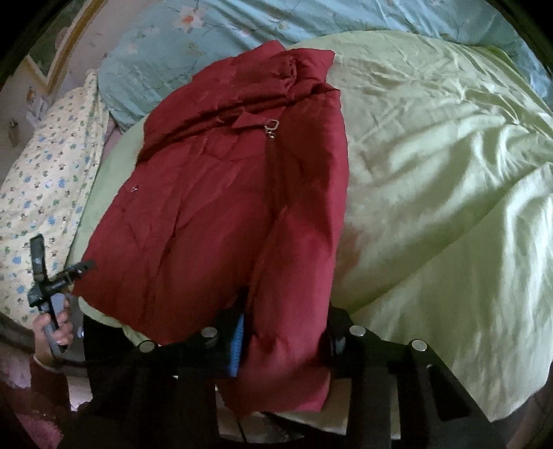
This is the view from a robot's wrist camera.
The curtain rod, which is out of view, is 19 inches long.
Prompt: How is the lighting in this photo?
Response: Soft and uneven, darker at the edges

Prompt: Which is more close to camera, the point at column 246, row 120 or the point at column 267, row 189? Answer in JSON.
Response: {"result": "point at column 267, row 189"}

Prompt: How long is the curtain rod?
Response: 19 inches

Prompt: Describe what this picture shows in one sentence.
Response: A dark red garment with a zip lies on pale green bedding, with black gripper fingers at the bottom and a hand holding a dark device at the left.

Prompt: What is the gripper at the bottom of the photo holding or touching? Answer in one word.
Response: Fabric

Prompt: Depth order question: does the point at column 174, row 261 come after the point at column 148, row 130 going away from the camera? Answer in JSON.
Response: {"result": false}

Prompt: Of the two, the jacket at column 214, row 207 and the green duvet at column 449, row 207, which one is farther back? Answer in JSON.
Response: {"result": "jacket"}

